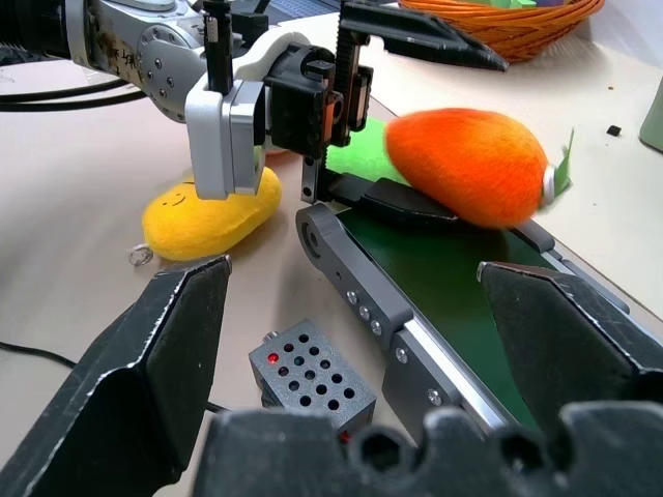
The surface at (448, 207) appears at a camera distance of 23.6 centimeters.
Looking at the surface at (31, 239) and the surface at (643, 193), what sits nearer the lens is the surface at (31, 239).
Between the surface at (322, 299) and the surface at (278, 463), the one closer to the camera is the surface at (278, 463).
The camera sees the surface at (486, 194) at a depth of 21.3 centimeters.
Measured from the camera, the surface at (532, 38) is 49.2 centimeters away.
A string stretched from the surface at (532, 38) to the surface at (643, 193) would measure 24.1 centimeters.
